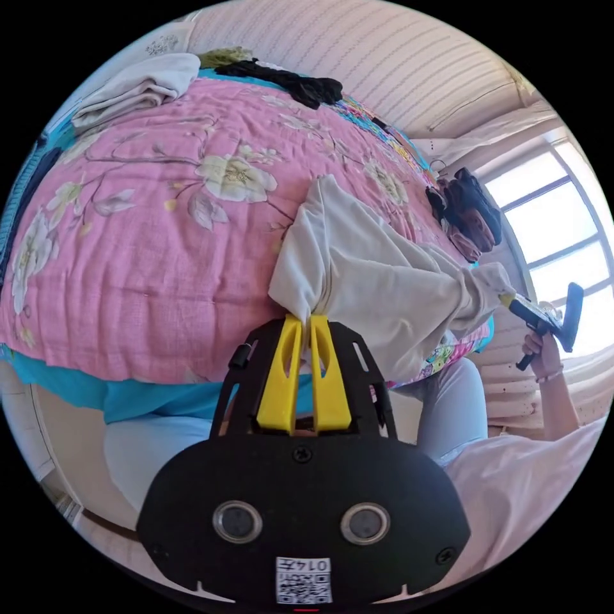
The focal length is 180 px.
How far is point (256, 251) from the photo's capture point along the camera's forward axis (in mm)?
165

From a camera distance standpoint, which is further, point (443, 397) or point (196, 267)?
point (443, 397)

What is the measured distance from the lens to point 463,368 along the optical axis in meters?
0.415

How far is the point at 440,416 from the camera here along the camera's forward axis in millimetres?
340

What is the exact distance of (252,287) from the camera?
156 millimetres

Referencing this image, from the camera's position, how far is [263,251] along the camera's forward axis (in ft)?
0.549

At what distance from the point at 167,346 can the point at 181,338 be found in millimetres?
14

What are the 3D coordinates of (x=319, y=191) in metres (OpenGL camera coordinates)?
(0.014, 0.151, -0.195)

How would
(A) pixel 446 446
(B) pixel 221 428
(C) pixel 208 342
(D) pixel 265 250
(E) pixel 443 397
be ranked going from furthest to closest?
(E) pixel 443 397
(A) pixel 446 446
(D) pixel 265 250
(C) pixel 208 342
(B) pixel 221 428

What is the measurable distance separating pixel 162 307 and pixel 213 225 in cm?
8.9

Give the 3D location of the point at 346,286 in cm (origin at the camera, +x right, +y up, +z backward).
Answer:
(3.5, 2.4, -16.1)

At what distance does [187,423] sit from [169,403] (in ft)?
0.104

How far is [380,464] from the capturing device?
1.63 inches

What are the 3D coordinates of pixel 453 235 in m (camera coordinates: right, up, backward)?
(0.544, 0.290, -0.504)

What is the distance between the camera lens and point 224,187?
155 mm

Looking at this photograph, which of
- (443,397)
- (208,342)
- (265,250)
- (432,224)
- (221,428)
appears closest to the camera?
(221,428)

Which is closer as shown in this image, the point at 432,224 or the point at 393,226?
the point at 393,226

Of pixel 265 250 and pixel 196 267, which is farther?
pixel 265 250

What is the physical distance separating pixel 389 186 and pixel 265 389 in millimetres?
526

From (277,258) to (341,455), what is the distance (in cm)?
16.6

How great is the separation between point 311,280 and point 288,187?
0.145 m

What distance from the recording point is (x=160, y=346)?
0.113m

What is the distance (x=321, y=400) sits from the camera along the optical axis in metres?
0.068
